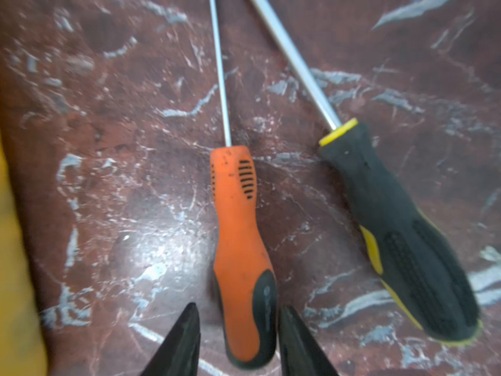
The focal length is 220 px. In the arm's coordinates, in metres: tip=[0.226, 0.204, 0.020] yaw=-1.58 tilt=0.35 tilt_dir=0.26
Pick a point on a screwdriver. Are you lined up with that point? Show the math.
Screwdriver: pixel (412, 257)
Where the gripper would land: (238, 317)
Error right in the picture ≈ 0.060 m
Error up in the picture ≈ 0.034 m
Picture right, in the arm's axes = (cos(yaw), sin(yaw)) = (cos(-1.58), sin(-1.58)) = (-0.009, -1.000)
Picture up, in the arm's axes = (-sin(yaw), cos(yaw)) = (1.000, -0.009)
Move = error right · picture right + error up · picture up = 0.060 · (-0.009, -1.000) + 0.034 · (1.000, -0.009) = (0.033, -0.060) m
Target = tip + move = (0.226, 0.204) + (0.033, -0.060) = (0.259, 0.144) m
Length of the move = √(0.033² + (-0.060)²) = 0.068 m
Lined up (within 0.02 m)? 0.068 ≥ 0.02, so no
